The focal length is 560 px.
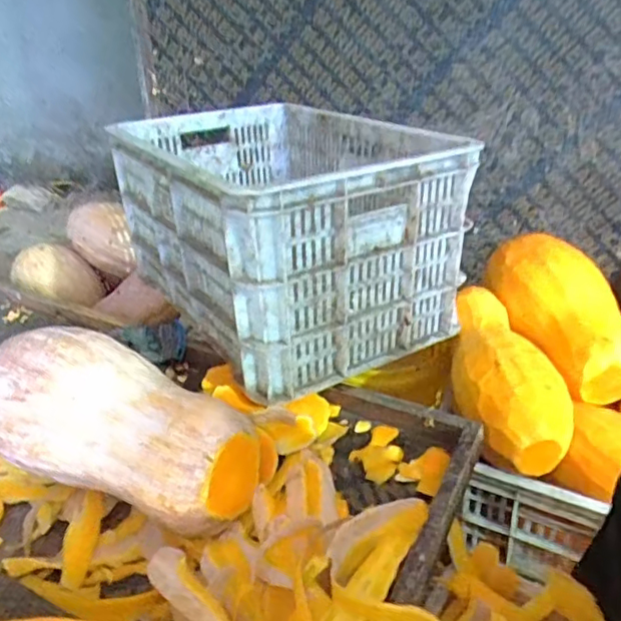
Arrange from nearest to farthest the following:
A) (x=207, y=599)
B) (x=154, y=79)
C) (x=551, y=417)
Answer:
(x=207, y=599) → (x=551, y=417) → (x=154, y=79)

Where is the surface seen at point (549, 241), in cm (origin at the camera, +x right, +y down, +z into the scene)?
(39.3, -11.3, 92.0)

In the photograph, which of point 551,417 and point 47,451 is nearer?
point 47,451

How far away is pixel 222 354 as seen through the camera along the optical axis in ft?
2.611

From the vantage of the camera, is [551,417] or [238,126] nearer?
[551,417]

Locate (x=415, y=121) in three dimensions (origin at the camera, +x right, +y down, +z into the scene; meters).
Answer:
(0.275, -0.495, 1.465)

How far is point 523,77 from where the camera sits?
1.332m

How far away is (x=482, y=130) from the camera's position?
1.457m

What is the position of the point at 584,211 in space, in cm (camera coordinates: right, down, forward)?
(67.4, -24.3, 137.5)

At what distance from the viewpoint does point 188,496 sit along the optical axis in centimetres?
52.3

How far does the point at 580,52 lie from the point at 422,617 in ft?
4.286

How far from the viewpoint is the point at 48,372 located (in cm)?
59.8

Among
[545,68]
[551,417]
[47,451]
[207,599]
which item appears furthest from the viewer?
[545,68]

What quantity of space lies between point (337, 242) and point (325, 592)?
373 mm

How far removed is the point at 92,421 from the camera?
0.578 m

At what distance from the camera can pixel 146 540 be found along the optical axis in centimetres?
59.8

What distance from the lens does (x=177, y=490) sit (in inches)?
20.55

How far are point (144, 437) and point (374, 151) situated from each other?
24.11 inches

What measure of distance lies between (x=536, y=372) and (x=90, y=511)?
1.849ft

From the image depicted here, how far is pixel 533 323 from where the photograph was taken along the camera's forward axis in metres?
0.852

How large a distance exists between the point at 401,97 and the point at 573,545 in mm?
1136

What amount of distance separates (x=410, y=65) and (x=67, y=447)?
125.8cm
